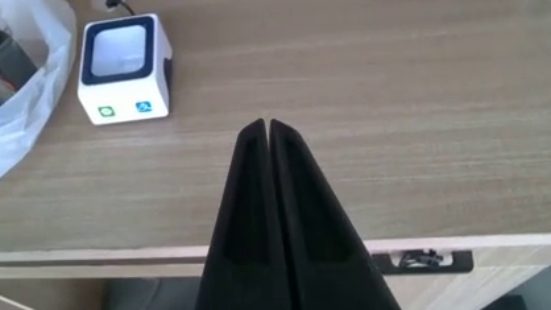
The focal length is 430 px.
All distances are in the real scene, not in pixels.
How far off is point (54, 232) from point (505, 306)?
99.1cm

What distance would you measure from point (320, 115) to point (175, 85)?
18.1 centimetres

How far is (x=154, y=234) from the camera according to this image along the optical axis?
0.410m

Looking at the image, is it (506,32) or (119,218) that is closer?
(119,218)

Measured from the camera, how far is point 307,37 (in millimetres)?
556

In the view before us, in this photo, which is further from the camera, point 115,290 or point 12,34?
point 115,290

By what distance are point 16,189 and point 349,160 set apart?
361 millimetres

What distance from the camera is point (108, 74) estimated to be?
463 millimetres

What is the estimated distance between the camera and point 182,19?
592mm

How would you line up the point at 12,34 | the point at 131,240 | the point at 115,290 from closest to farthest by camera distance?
1. the point at 131,240
2. the point at 12,34
3. the point at 115,290

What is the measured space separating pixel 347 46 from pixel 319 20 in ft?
0.199

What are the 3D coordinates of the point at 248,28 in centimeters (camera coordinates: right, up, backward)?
(-3.7, 16.8, -57.3)

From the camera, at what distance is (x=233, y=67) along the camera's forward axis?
53.3cm

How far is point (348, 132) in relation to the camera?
46.8cm

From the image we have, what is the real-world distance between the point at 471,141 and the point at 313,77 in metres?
0.182

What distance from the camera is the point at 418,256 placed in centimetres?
45.6

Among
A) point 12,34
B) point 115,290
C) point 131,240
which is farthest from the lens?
point 115,290

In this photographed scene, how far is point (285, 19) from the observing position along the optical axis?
578mm

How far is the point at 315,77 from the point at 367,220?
0.624 ft

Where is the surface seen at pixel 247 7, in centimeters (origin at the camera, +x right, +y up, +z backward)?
(-4.0, 20.5, -59.8)

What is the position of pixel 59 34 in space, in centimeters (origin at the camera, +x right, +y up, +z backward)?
(-27.2, 15.2, -51.7)

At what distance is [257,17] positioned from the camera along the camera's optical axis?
1.915 ft
